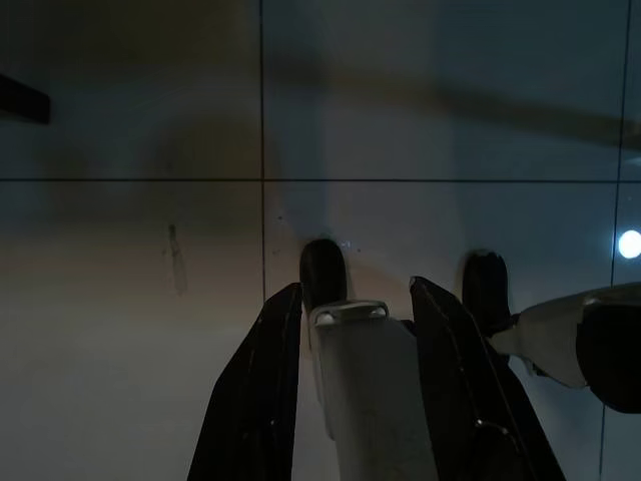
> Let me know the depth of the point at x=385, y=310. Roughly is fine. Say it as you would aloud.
Thirteen inches.
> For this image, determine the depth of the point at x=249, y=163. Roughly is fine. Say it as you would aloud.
Twenty-five inches.
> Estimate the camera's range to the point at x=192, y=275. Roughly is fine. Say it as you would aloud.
Twenty-five inches.
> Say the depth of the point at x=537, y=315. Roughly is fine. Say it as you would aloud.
Twenty inches.
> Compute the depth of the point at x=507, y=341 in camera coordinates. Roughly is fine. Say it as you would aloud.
Twenty-two inches.
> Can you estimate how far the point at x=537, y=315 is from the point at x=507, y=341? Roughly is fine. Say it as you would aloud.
Four inches.
